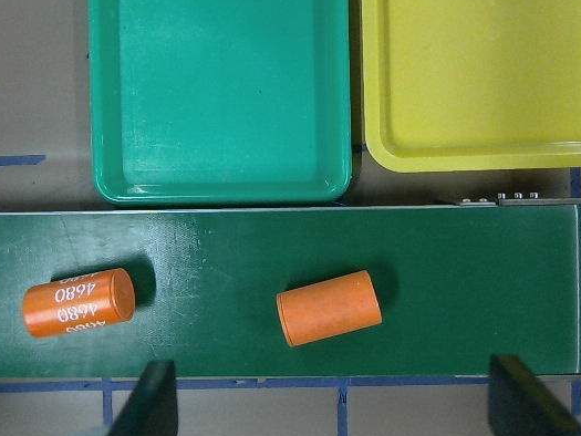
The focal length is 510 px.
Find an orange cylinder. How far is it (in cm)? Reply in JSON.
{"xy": [336, 305], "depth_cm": 43.2}
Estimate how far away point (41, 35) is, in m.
0.527
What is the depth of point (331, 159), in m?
0.511
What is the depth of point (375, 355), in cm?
45.7
